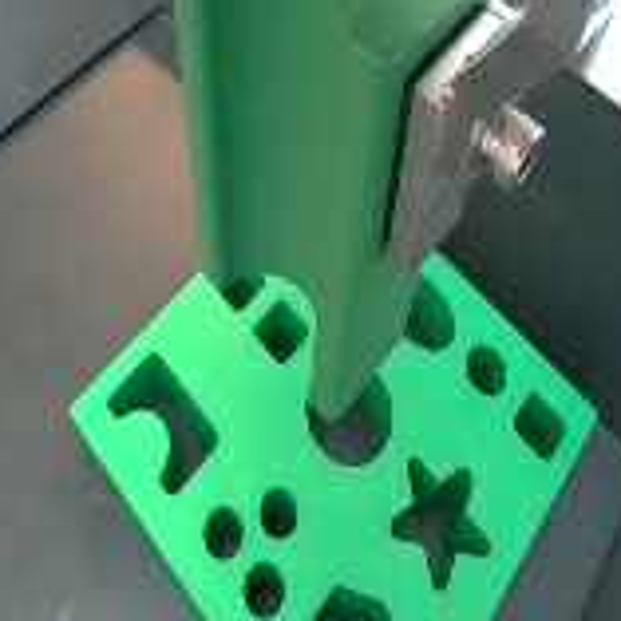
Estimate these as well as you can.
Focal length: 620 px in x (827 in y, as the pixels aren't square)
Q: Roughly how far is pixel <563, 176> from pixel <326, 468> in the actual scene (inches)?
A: roughly 8.0in
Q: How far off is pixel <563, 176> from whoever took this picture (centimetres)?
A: roughly 39.4cm
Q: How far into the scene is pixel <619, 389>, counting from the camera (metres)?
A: roughly 0.429m
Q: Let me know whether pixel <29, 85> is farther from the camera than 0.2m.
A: yes
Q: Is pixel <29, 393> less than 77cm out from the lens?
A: yes
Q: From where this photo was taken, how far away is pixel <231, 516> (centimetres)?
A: roughly 35.9cm
